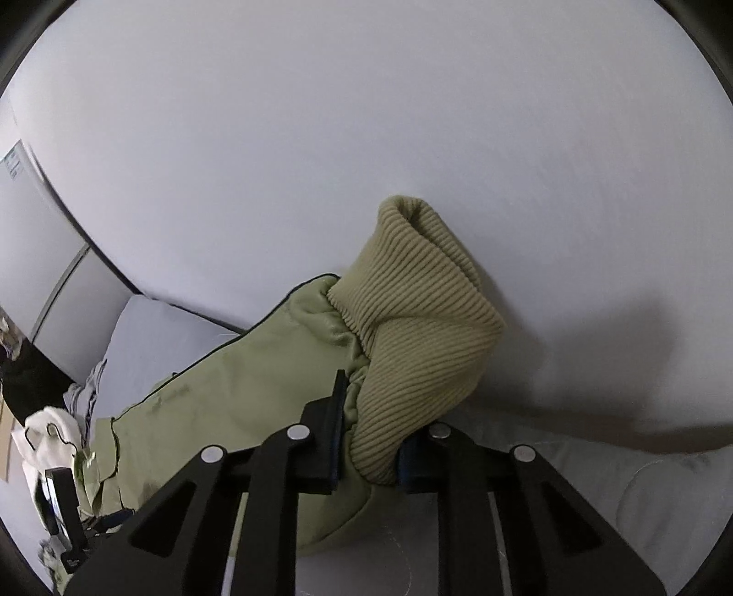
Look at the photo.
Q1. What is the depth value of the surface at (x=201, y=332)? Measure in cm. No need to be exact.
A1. Roughly 31 centimeters.

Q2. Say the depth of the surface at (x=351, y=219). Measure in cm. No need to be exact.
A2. Roughly 10 centimeters.

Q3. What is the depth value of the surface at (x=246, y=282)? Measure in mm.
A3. Roughly 198 millimeters.

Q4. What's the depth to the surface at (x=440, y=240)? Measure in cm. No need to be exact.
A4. Roughly 9 centimeters.

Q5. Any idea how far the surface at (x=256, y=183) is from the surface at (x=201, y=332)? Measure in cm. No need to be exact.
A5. Roughly 27 centimeters.

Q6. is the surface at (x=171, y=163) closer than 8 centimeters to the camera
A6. No.

